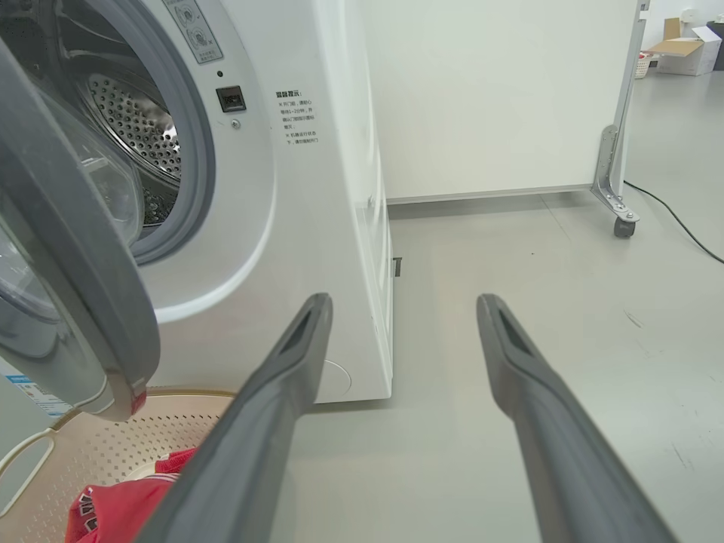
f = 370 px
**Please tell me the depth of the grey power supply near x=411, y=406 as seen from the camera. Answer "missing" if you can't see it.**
missing

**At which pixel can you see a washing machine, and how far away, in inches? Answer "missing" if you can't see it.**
x=299, y=225, 15.8in

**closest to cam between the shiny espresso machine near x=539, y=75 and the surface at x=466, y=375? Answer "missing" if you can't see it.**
missing

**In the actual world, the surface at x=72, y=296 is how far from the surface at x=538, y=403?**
About 9.1in.

